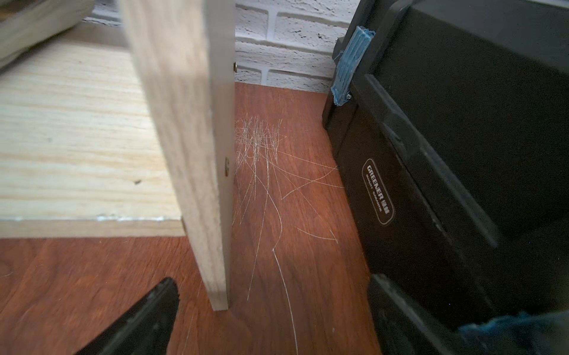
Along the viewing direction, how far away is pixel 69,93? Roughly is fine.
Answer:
About 0.10 metres from the camera.
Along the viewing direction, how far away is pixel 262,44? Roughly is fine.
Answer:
About 0.37 metres from the camera.
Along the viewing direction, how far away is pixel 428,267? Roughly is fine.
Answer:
About 0.12 metres from the camera.
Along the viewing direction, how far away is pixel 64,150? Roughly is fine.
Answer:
About 0.08 metres from the camera.
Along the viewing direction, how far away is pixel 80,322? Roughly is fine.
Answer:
About 0.13 metres from the camera.
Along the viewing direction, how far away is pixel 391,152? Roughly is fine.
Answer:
About 0.16 metres from the camera.
